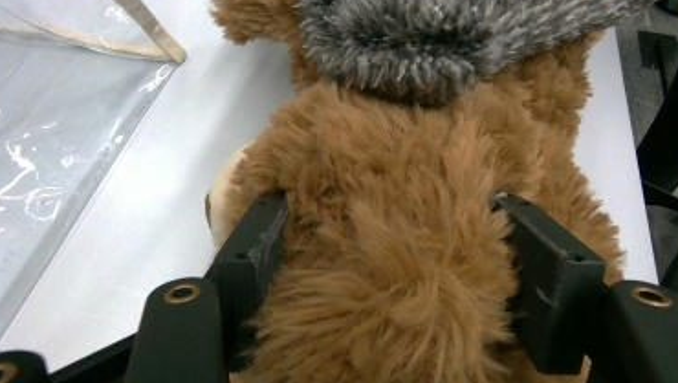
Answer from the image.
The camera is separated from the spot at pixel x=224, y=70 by 26.7 cm.
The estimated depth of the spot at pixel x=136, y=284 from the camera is 19.7 cm.
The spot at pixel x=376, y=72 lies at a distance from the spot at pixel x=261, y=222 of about 4.4 cm.
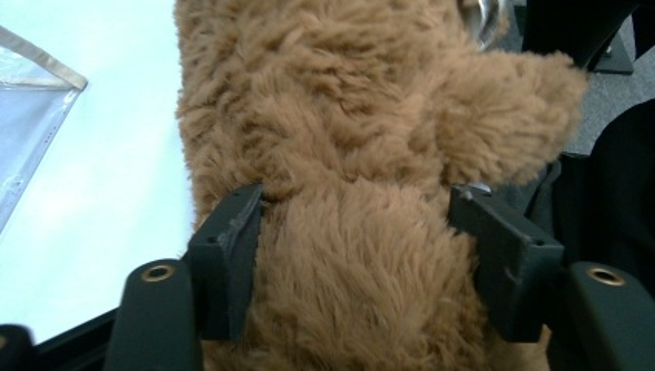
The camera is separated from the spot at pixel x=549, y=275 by 6.7 cm.
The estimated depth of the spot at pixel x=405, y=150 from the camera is 9.4 cm.
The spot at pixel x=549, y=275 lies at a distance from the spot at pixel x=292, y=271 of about 5.6 cm.
